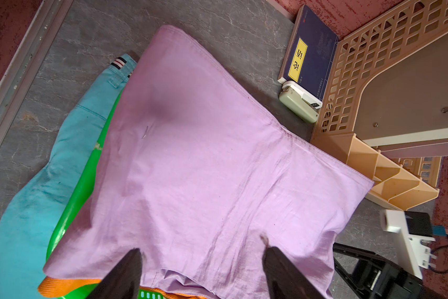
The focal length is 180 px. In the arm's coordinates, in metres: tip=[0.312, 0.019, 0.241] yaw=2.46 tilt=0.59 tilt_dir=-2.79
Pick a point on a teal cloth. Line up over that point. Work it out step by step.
Teal cloth: at (0, 280)
Where the gripper would land: (171, 206)
Offset right in the picture: about -0.204 m
Offset up in the picture: about -0.092 m
Picture right, in the arm's axes = (cos(yaw), sin(yaw)) = (cos(2.46), sin(2.46)) = (-0.777, 0.630)
Picture up, in the arm's axes = (-sin(yaw), cos(yaw)) = (-0.630, -0.777)
Move = offset right * picture right + offset up * picture up = -0.204 * (-0.777, 0.630) + (-0.092) * (-0.630, -0.777) = (0.216, -0.057) m
Goal = tip + move = (0.312, 0.019) + (0.216, -0.057) = (0.528, -0.038) m
Distance to move = sqrt(0.216^2 + (-0.057)^2) = 0.223 m
Lined up before the move (within 0.02 m)? 0.223 >= 0.02, so no
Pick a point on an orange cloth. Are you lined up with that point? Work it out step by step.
Orange cloth: at (54, 288)
Where the gripper would land: (171, 206)
Offset right in the picture: about -0.102 m
Offset up in the picture: about -0.052 m
Picture right, in the arm's axes = (cos(yaw), sin(yaw)) = (cos(2.46), sin(2.46)) = (-0.777, 0.630)
Picture up, in the arm's axes = (-sin(yaw), cos(yaw)) = (-0.630, -0.777)
Move = offset right * picture right + offset up * picture up = -0.102 * (-0.777, 0.630) + (-0.052) * (-0.630, -0.777) = (0.112, -0.024) m
Goal = tip + move = (0.312, 0.019) + (0.112, -0.024) = (0.424, -0.005) m
Distance to move = sqrt(0.112^2 + (-0.024)^2) = 0.115 m
Lined up (within 0.02 m)? 0.115 >= 0.02, so no
